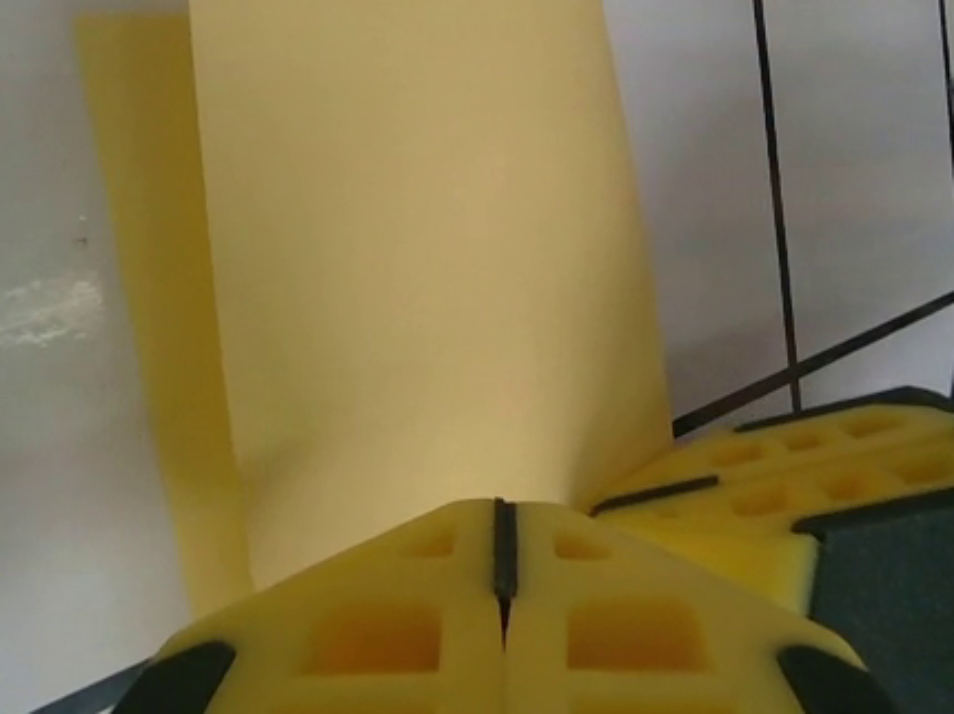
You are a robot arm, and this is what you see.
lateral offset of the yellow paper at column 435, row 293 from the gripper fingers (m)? Left 0.011 m.
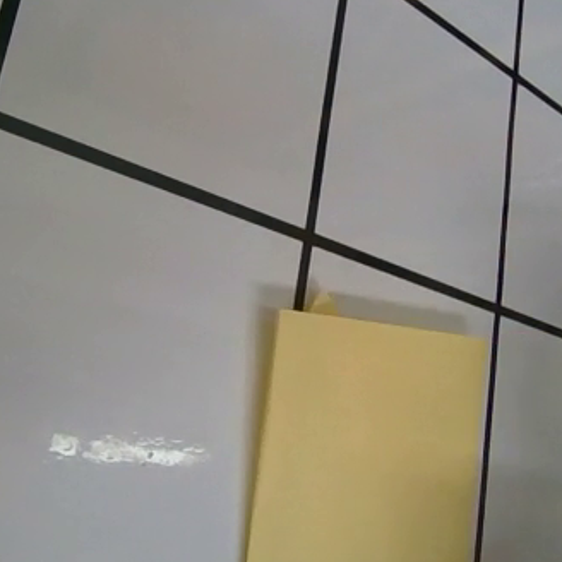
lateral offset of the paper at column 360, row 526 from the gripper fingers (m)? Right 0.035 m.
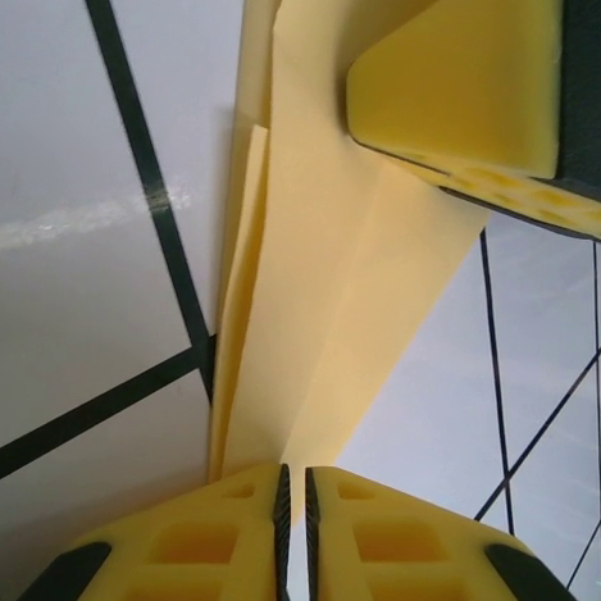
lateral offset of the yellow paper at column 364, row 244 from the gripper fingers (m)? Right 0.015 m.
